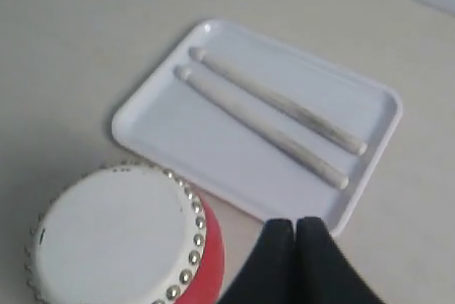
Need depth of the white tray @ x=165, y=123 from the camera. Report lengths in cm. Roughly 53.5 cm.
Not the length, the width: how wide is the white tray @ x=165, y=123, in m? Roughly 0.267 m.
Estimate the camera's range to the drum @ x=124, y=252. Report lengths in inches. Roughly 13.6 in.
